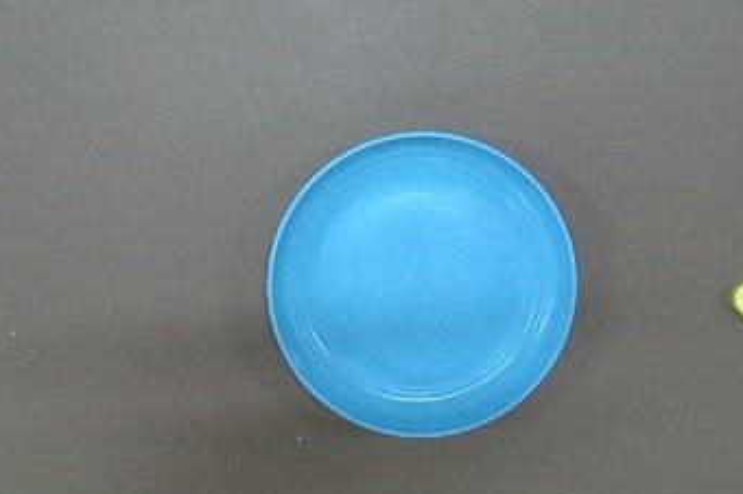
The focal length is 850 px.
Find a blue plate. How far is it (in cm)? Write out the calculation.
Pixel: (425, 265)
Opposite edges: (267, 285), (575, 285)
Span in the image = 575 - 267 = 308 px
Actual span ≈ 19.7 cm
Distance = focal length · actual span / span in the image = 850 · 19.7 / 308 = 54.4 cm
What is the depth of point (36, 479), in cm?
57.6
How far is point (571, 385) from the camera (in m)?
0.57
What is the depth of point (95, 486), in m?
0.58
